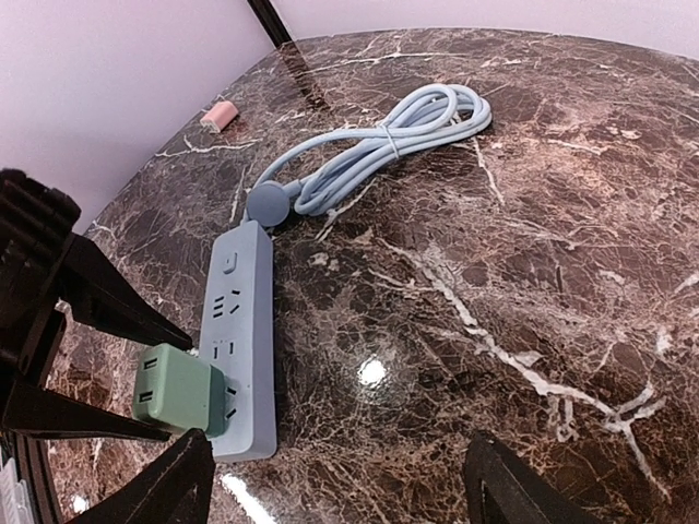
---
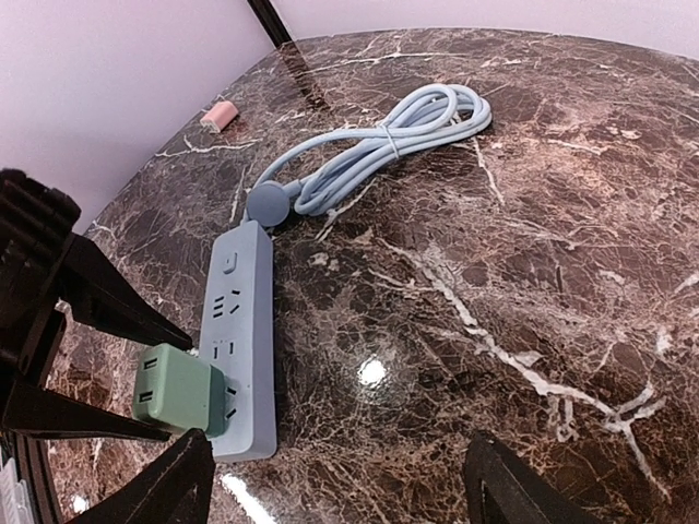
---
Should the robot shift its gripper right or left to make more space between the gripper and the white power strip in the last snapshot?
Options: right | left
right
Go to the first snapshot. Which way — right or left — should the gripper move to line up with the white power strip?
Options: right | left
left
